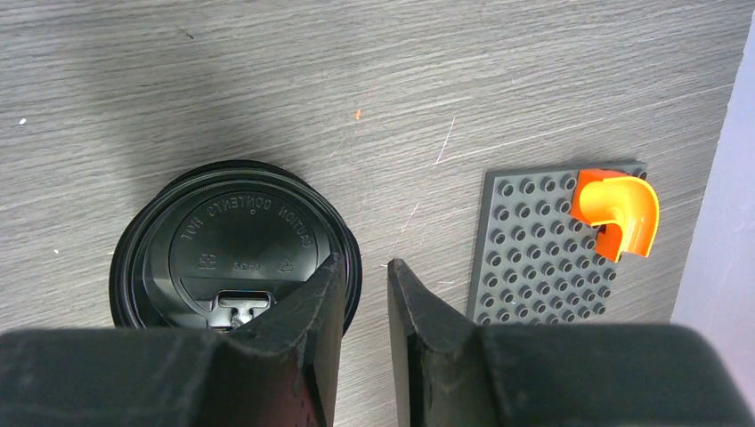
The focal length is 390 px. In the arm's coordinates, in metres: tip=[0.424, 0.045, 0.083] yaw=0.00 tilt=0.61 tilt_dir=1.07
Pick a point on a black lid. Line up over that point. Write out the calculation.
Black lid: pixel (231, 237)
Going straight down, the gripper lands at: (355, 251)
Offset right in the image: about -0.048 m
Offset up in the image: about 0.012 m
Image right, in the arm's axes = (cos(yaw), sin(yaw)) = (cos(0.00), sin(0.00)) = (1.000, 0.000)
Image up, in the arm's axes = (-sin(yaw), cos(yaw)) = (0.000, 1.000)
Move = offset right * image right + offset up * image up = -0.048 * (1.000, 0.000) + 0.012 * (0.000, 1.000) = (-0.048, 0.012) m
New position = tip + move = (0.424, 0.045) + (-0.048, 0.012) = (0.376, 0.057) m
Distance to move = sqrt((-0.048)^2 + 0.012^2) = 0.049 m
Already lined up (within 0.02 m)? 0.049 >= 0.02, so no
